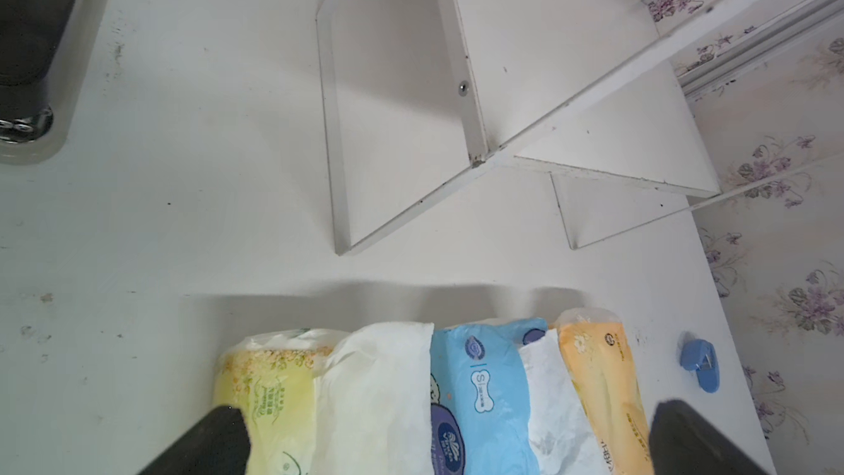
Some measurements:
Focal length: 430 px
Relative to the gripper, the stapler located at [25, 51] is on the left.
In the eye-in-hand camera, the up/down gap between the gripper's aim and the stapler located at [25, 51] is 51 millimetres up.
Looking through the camera, the stapler located at [25, 51] is about 189 millimetres away.
